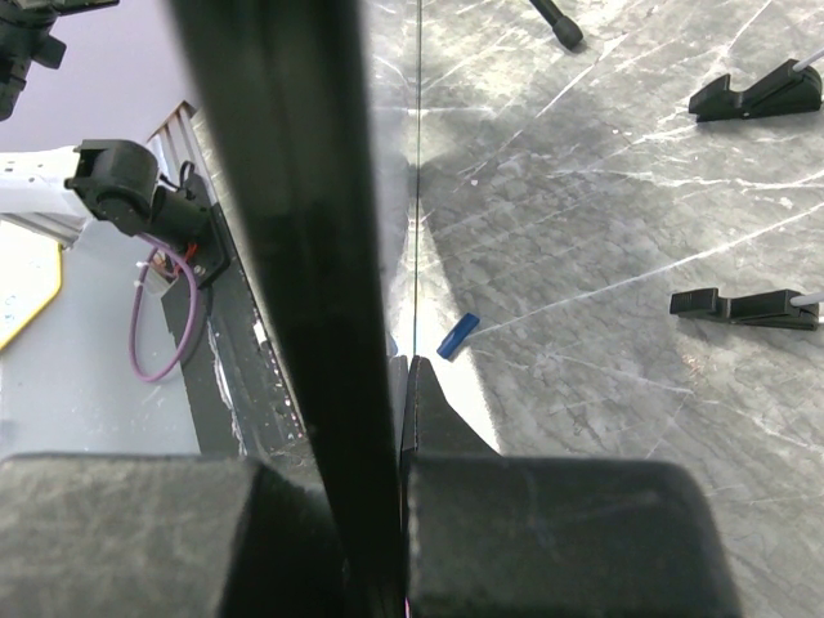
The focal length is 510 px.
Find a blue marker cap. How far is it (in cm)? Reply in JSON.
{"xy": [468, 322], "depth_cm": 39.6}
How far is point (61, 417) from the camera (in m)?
0.669
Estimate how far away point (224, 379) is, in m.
0.523
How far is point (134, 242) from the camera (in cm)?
73.6
